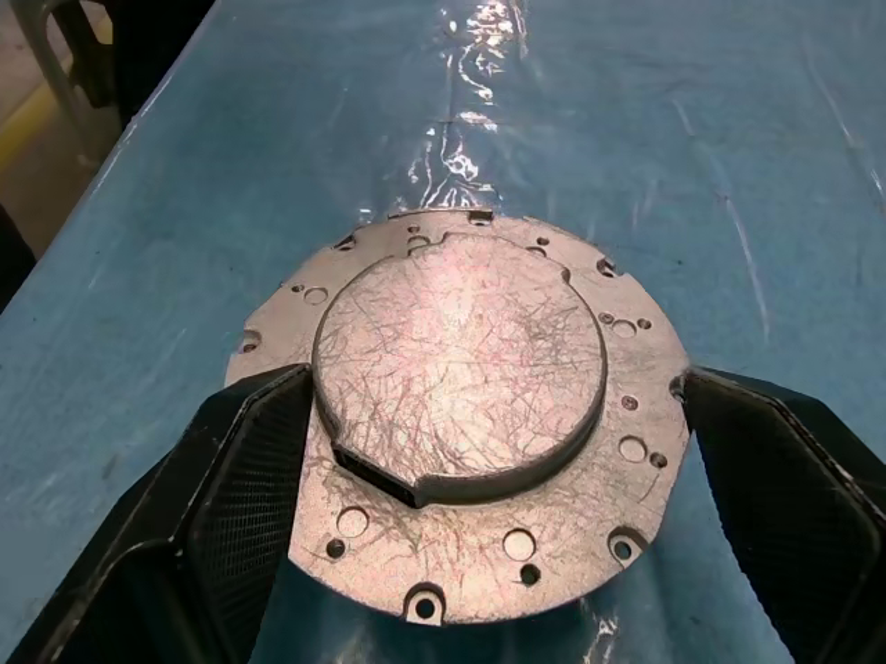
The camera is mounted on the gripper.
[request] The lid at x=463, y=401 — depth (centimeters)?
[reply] 10 cm
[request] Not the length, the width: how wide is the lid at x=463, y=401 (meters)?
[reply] 0.08 m
